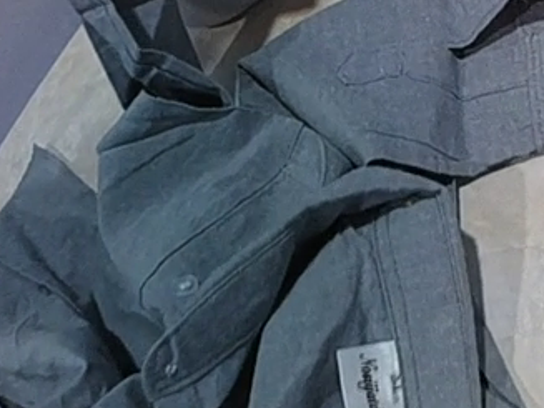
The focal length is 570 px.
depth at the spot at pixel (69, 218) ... 38.1 cm
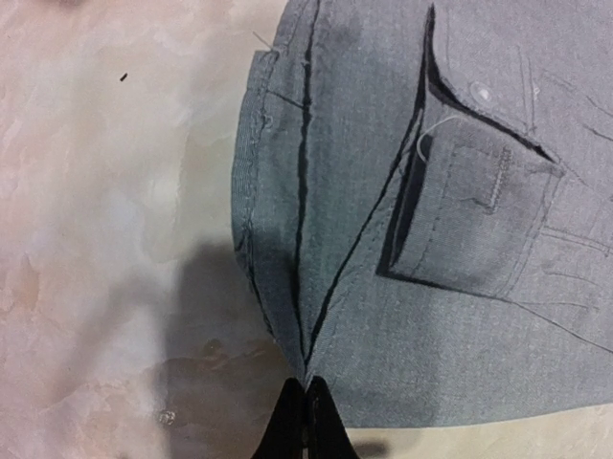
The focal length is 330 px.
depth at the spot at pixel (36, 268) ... 9.2 cm
